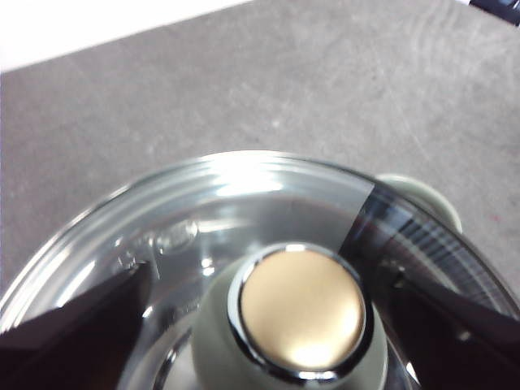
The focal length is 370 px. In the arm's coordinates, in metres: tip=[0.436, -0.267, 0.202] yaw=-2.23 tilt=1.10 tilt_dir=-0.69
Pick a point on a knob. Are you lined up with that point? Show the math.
Knob: pixel (296, 312)
Going straight down, the gripper lands at: (265, 270)
Offset right in the image ≈ 0.009 m
Offset up in the image ≈ -0.020 m
Image right, in the arm's axes = (cos(yaw), sin(yaw)) = (cos(-2.23), sin(-2.23)) = (-0.612, -0.790)
Image up, in the arm's axes = (-sin(yaw), cos(yaw)) = (0.790, -0.612)
Move = offset right × image right + offset up × image up = 0.009 × (-0.612, -0.790) + (-0.020) × (0.790, -0.612) = (-0.021, 0.005) m
Target = tip + move = (0.436, -0.267) + (-0.021, 0.005) = (0.415, -0.262) m
Distance to move = √((-0.021)² + 0.005²) = 0.022 m
Lined up (within 0.02 m)? 0.022 ≥ 0.02, so no
